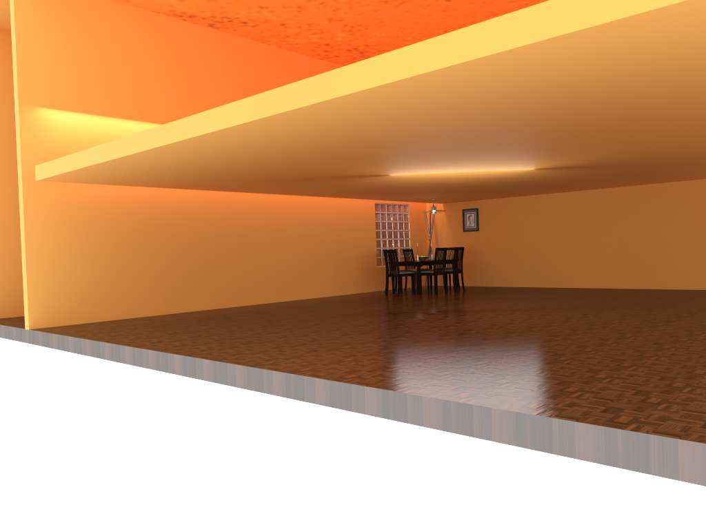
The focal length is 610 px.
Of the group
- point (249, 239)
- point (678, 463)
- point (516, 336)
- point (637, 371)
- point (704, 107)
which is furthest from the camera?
point (249, 239)

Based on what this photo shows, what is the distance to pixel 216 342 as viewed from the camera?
560cm

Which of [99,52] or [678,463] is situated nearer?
[678,463]

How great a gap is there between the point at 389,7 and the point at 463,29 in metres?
6.05

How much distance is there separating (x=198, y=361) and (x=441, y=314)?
11.2ft

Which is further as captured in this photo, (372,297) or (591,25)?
(372,297)

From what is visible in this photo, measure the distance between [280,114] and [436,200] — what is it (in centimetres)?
791

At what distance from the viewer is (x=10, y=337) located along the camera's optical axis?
25.2ft

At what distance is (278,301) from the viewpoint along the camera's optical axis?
32.9 feet

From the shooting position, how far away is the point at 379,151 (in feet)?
18.6

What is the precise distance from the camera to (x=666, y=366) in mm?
3855

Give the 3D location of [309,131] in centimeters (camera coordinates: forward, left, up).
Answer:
(466, 33, 101)

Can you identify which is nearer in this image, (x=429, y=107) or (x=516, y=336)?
(x=429, y=107)

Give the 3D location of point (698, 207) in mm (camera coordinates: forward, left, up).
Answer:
(9490, -5367, 883)

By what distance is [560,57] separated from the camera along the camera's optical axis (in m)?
3.02

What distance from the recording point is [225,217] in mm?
9272

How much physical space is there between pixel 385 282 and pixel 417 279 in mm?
1400

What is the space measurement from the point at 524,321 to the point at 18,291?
7215mm

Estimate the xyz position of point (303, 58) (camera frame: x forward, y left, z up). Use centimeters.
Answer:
(1047, 86, 354)

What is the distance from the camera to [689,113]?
448cm

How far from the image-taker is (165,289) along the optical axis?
8.53 meters

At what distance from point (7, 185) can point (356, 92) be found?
737cm

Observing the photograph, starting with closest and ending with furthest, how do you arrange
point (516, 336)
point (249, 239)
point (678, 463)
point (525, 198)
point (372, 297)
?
point (678, 463), point (516, 336), point (249, 239), point (372, 297), point (525, 198)
